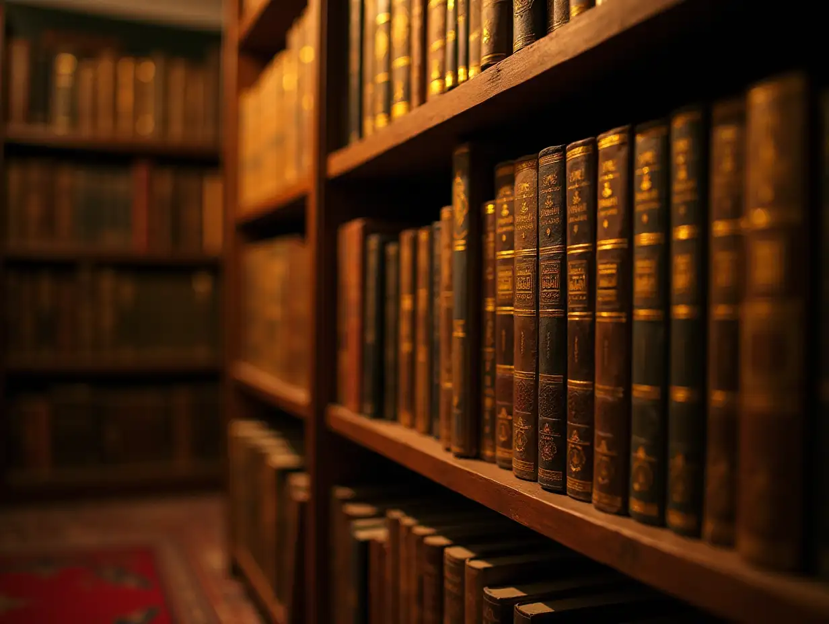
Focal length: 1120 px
i wonder if the antique book near [774, 325] is wider than 7.4 cm
[A] No
[B] Yes
A
How far does the black book spine near [649, 325] lie from the point of view of this shot?
[A] 205 cm
[B] 350 cm
[C] 120 cm
[D] 70 cm
D
How far is the antique book near [774, 325] from where the picture was taken?
[A] 130 cm
[B] 62 cm
[C] 30 cm
[D] 14 cm
B
